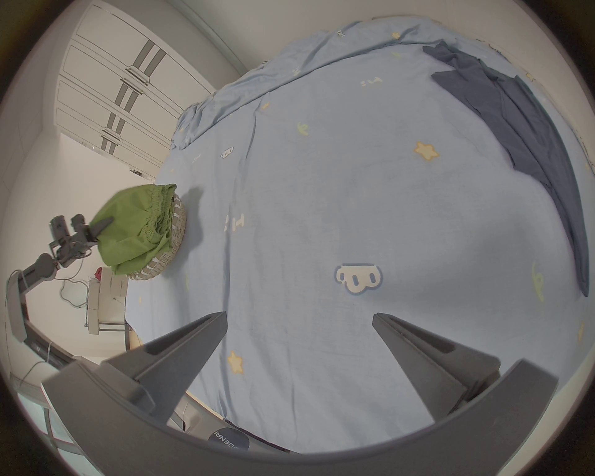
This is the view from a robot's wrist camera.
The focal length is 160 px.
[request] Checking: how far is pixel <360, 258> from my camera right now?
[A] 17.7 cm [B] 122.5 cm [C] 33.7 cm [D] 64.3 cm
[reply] [A] 17.7 cm
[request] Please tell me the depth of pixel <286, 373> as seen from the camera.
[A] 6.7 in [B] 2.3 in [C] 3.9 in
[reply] [A] 6.7 in
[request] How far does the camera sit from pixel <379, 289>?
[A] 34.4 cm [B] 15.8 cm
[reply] [B] 15.8 cm
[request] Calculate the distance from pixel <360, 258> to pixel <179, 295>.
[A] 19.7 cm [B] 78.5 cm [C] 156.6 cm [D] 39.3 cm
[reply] [D] 39.3 cm
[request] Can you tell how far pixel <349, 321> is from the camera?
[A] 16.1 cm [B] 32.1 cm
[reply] [A] 16.1 cm
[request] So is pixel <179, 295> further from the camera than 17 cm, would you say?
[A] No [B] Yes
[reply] [B] Yes
